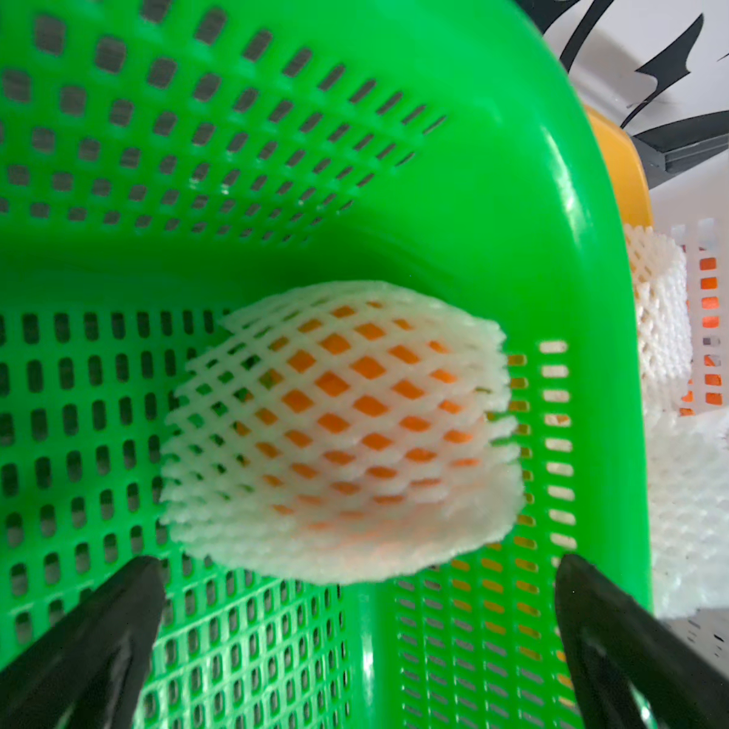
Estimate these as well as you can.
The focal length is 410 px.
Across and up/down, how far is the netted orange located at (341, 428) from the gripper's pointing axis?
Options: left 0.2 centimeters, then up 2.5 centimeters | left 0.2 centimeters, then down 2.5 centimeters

left 0.2 centimeters, then up 2.5 centimeters

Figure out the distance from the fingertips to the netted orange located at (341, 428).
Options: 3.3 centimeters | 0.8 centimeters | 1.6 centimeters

3.3 centimeters

